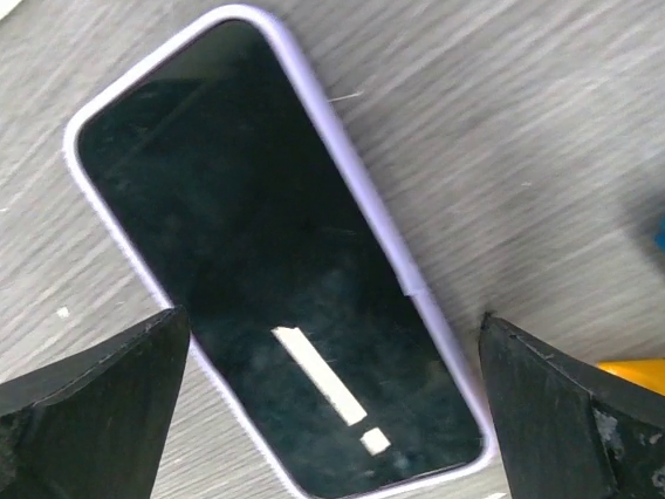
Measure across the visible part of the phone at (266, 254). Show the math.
Real size ≈ 15.1 cm
Opposite edges: (153, 53), (400, 491)
Size in pixels = √((400 − 153)² + (491 − 53)²) = 503 px
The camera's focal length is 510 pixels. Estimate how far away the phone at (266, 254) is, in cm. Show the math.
Depth = focal length × real size / size in pixels = 510 × 15.1 / 503 = 15.3 cm
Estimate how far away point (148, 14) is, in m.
0.141
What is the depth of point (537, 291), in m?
0.145
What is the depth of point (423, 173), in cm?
14.0
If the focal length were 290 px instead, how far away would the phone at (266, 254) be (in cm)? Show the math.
Depth = focal length × real size / size in pixels = 290 × 15.1 / 503 = 8.7 cm
